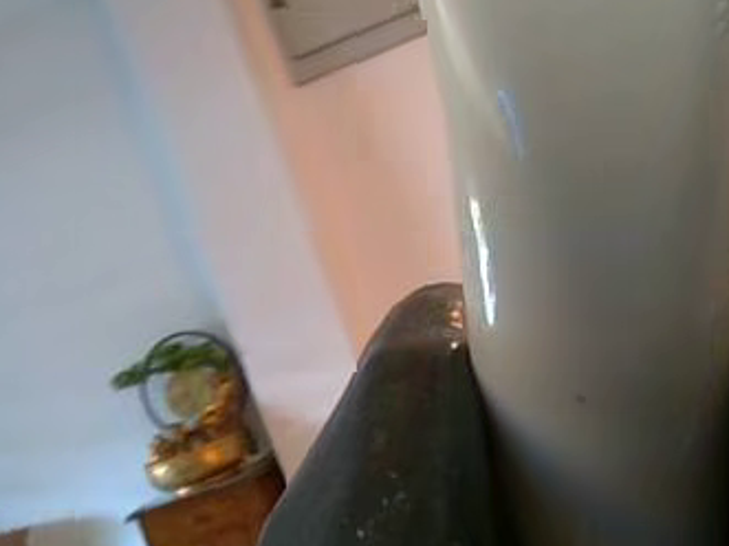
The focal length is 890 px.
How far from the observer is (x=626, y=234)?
5.9 cm

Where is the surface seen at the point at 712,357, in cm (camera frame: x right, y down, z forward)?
(2.4, 0.6, 6.0)

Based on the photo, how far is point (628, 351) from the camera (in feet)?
0.201

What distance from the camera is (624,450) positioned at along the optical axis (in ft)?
0.210

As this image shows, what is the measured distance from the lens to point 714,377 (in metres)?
0.060

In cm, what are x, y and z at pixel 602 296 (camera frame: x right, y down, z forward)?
(1.7, 0.2, 6.1)

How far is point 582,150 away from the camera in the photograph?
60 millimetres

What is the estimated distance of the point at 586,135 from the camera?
60 millimetres

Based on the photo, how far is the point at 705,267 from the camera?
59mm

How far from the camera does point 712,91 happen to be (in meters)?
0.058

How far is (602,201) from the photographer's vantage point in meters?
0.060

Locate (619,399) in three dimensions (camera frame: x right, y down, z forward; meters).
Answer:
(0.019, 0.009, 0.063)

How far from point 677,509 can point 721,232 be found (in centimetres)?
2.1
